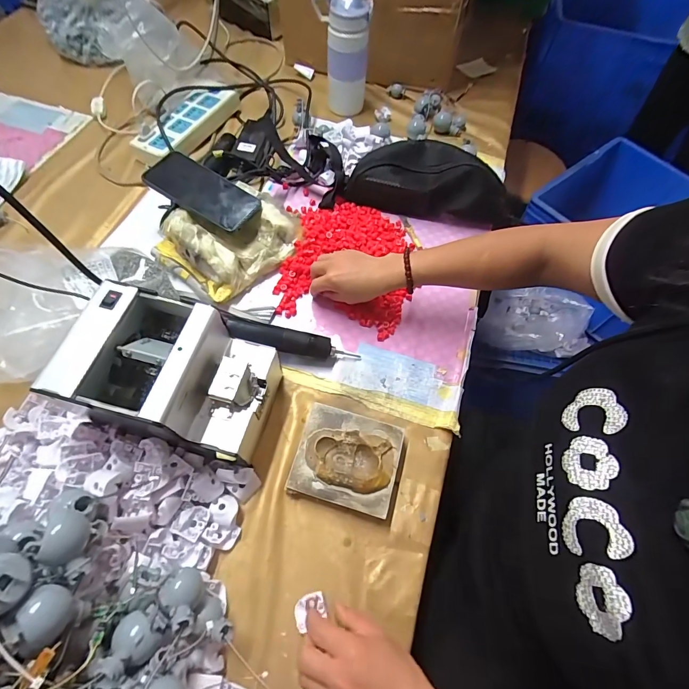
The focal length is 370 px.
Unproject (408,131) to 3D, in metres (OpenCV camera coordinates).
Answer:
(0.137, -0.454, 0.794)

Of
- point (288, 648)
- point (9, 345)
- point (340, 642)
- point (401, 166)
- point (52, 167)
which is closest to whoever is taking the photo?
point (340, 642)

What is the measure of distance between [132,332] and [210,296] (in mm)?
144

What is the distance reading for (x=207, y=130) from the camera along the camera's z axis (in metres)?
0.77

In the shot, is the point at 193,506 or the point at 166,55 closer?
the point at 193,506

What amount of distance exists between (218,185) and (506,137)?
0.69m

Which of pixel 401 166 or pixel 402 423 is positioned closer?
pixel 402 423

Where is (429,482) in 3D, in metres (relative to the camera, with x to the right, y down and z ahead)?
(0.103, 0.166, 0.449)

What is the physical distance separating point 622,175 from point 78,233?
1474mm

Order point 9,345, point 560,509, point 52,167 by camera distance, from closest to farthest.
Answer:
point 560,509, point 9,345, point 52,167

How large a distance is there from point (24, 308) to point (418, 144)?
2.091ft

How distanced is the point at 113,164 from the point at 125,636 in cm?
75.8

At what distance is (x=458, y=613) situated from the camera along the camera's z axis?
0.45 m

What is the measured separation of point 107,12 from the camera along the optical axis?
0.90 metres

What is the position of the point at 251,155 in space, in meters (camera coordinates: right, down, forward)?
(-0.173, -0.350, 0.690)

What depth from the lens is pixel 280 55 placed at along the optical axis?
106.3 centimetres

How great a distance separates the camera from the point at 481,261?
455 millimetres

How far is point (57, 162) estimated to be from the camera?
73.8 cm

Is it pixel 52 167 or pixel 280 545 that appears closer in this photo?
pixel 280 545

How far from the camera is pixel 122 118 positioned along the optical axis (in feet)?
2.85

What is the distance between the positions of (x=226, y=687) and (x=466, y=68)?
1366 mm

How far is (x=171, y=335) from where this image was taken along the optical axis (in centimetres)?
43.1

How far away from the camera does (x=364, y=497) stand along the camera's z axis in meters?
0.41
